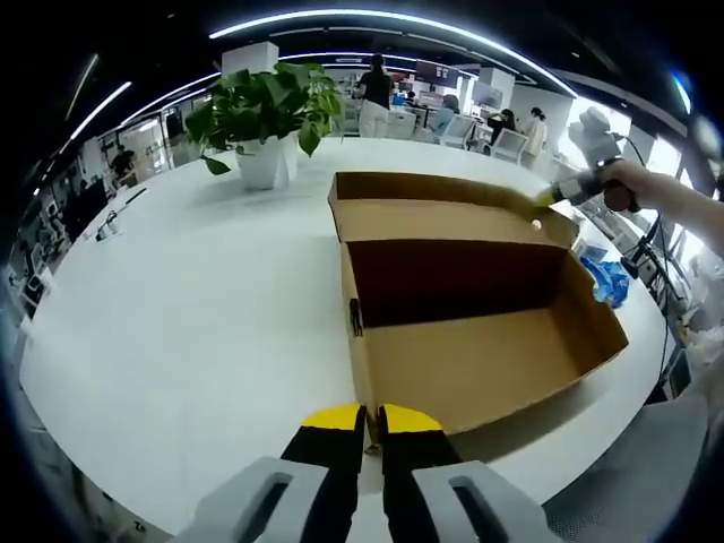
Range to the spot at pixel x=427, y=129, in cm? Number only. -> 232.1
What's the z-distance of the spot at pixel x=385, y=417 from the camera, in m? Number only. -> 0.093
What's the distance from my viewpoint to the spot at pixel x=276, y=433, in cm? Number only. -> 16.5
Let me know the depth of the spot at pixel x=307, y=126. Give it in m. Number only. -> 0.331
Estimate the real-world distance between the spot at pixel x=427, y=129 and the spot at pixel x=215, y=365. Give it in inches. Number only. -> 120.9
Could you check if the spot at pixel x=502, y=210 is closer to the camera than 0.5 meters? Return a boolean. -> true
